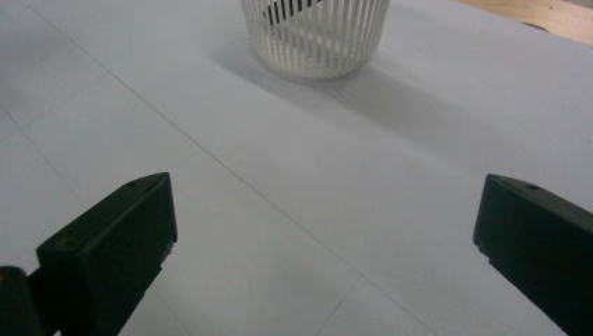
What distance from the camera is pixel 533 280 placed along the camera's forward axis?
74 mm

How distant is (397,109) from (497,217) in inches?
7.34

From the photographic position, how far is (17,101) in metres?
0.292

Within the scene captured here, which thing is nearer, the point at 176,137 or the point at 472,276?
the point at 472,276

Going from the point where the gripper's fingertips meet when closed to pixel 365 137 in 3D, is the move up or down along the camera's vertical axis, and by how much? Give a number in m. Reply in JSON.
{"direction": "up", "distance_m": 0.030}

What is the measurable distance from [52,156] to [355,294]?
26.7 centimetres

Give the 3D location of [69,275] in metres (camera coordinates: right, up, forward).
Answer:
(-0.042, -0.020, 0.056)

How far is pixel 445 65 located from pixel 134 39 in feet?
1.056

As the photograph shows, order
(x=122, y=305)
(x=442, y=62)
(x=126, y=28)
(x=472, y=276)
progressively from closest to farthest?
(x=122, y=305)
(x=472, y=276)
(x=442, y=62)
(x=126, y=28)

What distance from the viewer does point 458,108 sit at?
0.253 m

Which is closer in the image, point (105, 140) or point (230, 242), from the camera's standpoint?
point (230, 242)

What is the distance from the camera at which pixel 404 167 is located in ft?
0.747

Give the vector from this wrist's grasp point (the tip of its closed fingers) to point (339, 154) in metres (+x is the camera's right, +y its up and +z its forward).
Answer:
(0.025, 0.017, 0.125)

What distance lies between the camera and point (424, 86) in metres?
0.268

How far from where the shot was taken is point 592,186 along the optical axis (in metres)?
0.210

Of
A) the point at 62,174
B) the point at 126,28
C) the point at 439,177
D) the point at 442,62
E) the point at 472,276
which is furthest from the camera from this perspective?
the point at 126,28

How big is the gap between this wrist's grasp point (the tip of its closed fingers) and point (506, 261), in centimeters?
6.0

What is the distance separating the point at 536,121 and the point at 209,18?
0.334 metres

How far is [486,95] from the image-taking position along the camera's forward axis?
0.845 feet

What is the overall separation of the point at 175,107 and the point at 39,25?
0.773 ft

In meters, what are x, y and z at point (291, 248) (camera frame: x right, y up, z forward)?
(-0.003, -0.054, 0.202)

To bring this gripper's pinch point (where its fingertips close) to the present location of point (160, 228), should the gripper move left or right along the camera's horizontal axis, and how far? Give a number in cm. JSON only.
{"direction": "left", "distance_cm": 4.5}

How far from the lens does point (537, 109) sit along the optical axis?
0.809 feet

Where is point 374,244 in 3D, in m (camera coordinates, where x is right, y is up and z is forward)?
(0.051, -0.050, 0.199)

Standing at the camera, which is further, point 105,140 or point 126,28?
point 126,28

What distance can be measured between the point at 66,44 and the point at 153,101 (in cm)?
15.3

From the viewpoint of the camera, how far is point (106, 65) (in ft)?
1.023
